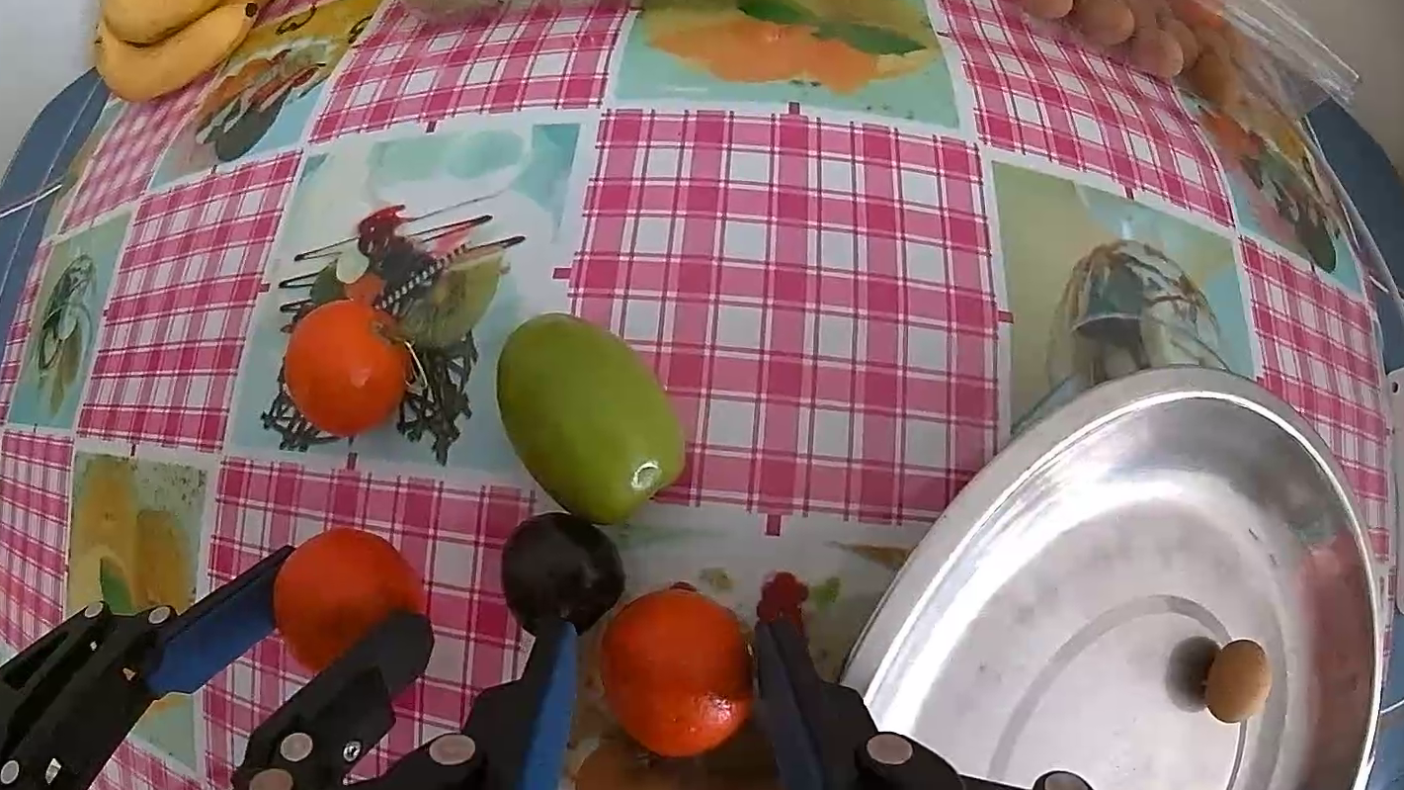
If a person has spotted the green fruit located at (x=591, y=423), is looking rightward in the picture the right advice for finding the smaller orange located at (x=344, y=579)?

No

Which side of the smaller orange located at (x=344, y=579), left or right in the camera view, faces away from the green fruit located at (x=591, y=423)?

Left

